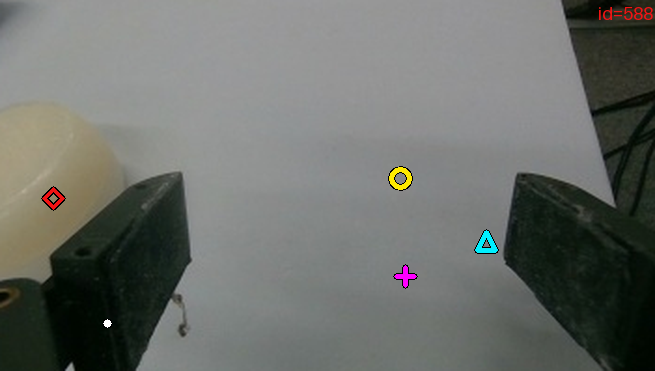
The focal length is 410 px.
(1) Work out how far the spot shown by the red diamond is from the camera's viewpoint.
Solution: approximately 12.4 centimeters
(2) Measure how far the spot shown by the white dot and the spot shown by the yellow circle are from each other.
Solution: approximately 9.9 centimeters
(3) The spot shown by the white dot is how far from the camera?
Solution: approximately 6.4 centimeters
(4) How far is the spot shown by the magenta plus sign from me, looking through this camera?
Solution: approximately 11.8 centimeters
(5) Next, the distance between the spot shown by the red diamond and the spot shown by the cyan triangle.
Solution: approximately 13.3 centimeters
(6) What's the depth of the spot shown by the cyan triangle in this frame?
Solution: approximately 12.1 centimeters
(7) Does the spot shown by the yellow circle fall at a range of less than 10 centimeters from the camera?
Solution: nope
